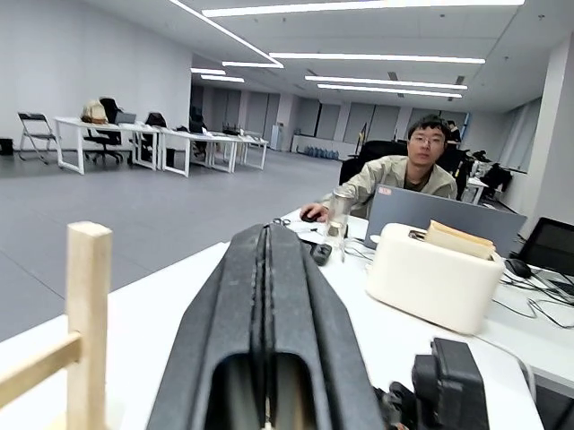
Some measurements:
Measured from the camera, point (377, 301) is 659 mm away.
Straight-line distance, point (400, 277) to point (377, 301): 84 mm.
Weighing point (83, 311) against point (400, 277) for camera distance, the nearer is point (83, 311).
